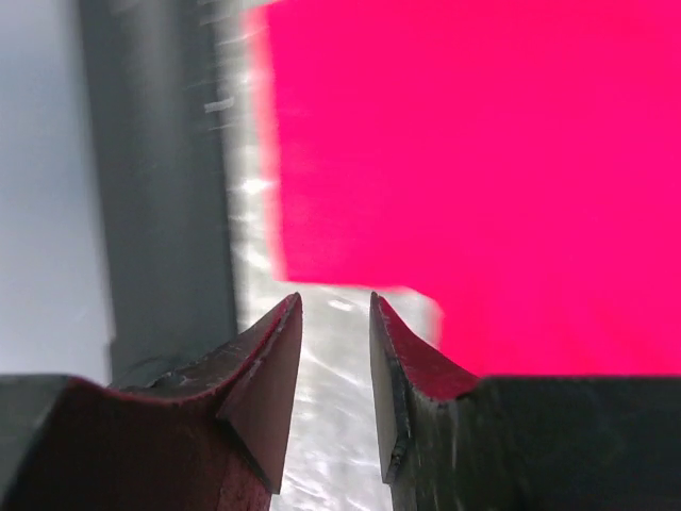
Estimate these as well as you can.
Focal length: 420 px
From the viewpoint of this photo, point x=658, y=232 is 20 cm away.
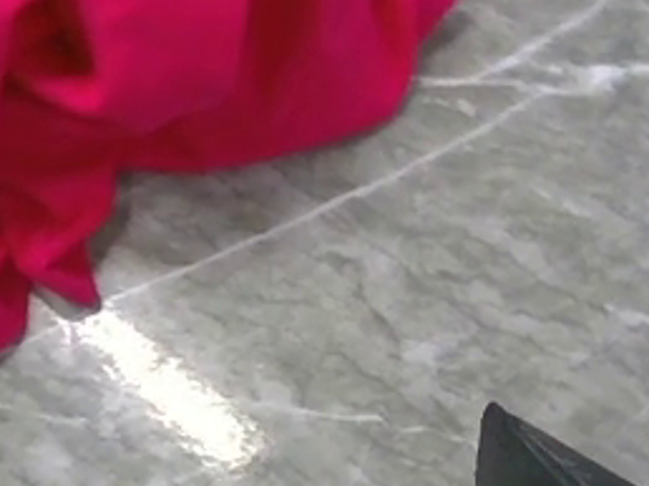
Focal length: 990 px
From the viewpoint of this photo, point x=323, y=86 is 38 cm away.
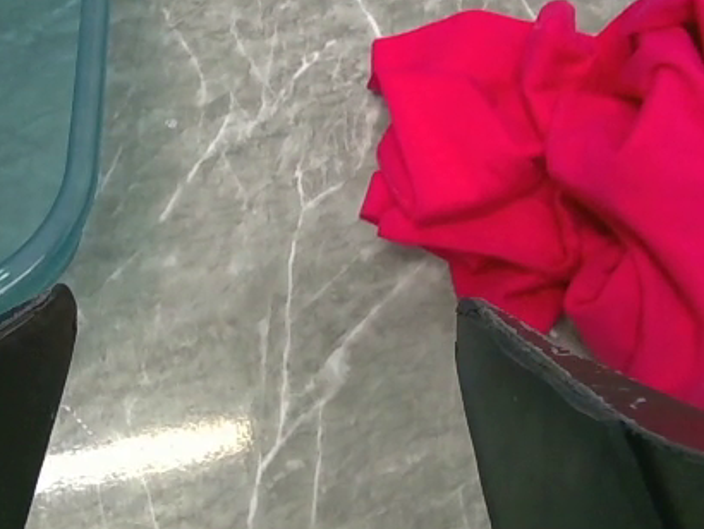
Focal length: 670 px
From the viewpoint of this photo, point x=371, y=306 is 38 cm away.
